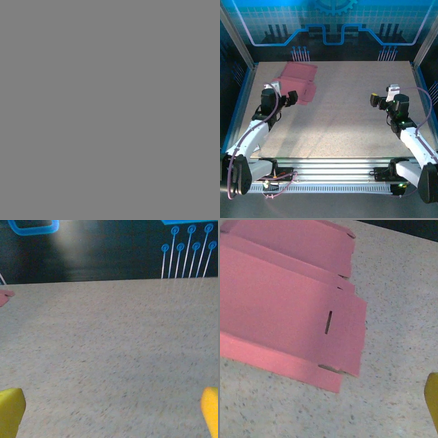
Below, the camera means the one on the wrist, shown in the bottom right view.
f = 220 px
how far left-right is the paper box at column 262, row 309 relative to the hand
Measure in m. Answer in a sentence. The lateral shift required before the jaws line up with the paper box at column 262, row 309 is 0.074 metres to the left.
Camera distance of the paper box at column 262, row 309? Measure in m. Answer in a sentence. Relative to the camera, the paper box at column 262, row 309 sits at a depth of 0.303 metres.
